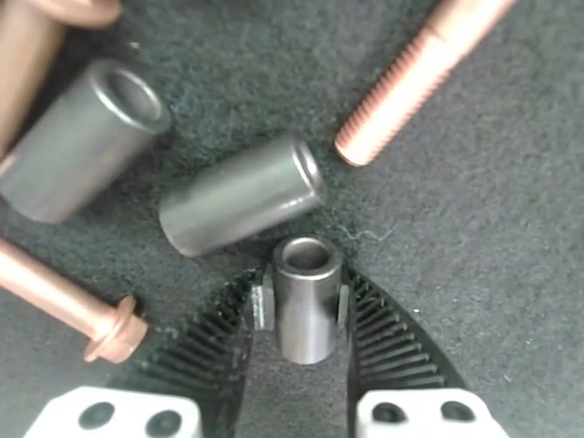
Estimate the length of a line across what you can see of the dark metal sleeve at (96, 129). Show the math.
True span: about 4.4 cm
Opposite edges: (16, 209), (145, 81)
Span in the image = sqrt((145 - 16)^2 + (209 - 81)^2) = 182 px
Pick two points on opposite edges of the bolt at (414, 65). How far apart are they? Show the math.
True span: about 1.0 cm
Opposite edges: (401, 54), (437, 86)
Span in the image = sqrt((437 - 401)^2 + (86 - 54)^2) = 48 px
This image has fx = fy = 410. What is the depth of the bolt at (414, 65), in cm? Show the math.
Distance = focal length * true span / span in the image = 410 * 1.0 / 48 = 8.5 cm
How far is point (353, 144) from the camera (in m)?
0.095
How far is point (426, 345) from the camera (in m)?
0.092
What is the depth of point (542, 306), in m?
0.127
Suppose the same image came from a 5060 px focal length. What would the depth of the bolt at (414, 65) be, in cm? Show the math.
Distance = focal length * true span / span in the image = 5060 * 1.0 / 48 = 105.4 cm
